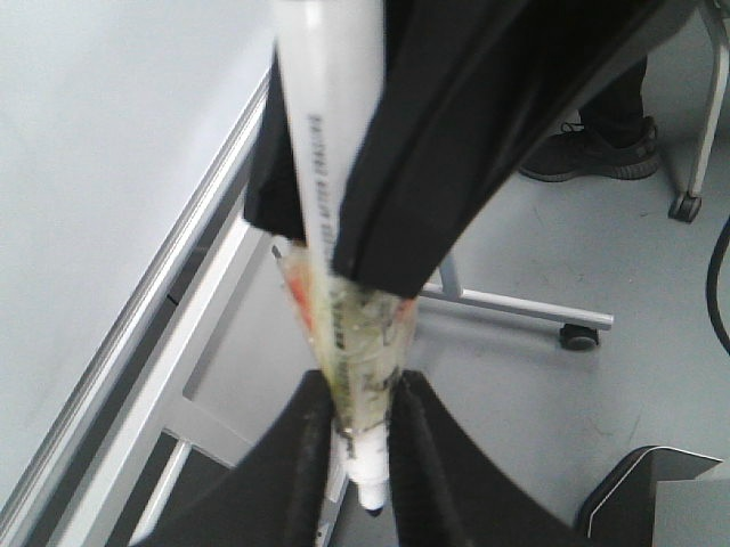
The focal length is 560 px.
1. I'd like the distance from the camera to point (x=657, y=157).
About 126.0 cm.
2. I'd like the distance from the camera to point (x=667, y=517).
About 79.6 cm.
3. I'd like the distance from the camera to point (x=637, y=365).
About 105.6 cm.
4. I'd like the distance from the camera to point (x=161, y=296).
About 31.7 cm.
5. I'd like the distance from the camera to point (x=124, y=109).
About 27.3 cm.
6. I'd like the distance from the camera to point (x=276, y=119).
About 9.6 cm.
